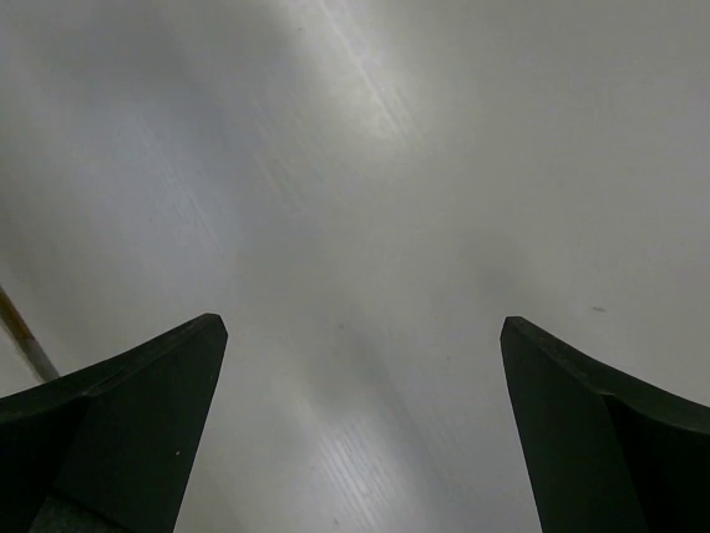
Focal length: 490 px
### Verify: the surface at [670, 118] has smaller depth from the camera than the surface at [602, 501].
No

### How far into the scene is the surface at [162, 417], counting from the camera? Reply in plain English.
That's 11.1 cm.

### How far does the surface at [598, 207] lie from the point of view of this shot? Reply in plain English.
Around 28.4 cm.

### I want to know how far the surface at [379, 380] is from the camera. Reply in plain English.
Approximately 32.0 cm.

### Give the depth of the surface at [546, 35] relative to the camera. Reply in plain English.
Roughly 27.2 cm from the viewpoint.

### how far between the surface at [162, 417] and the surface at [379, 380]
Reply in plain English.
approx 22.1 cm

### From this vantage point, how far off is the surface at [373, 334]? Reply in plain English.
About 31.5 cm from the camera.

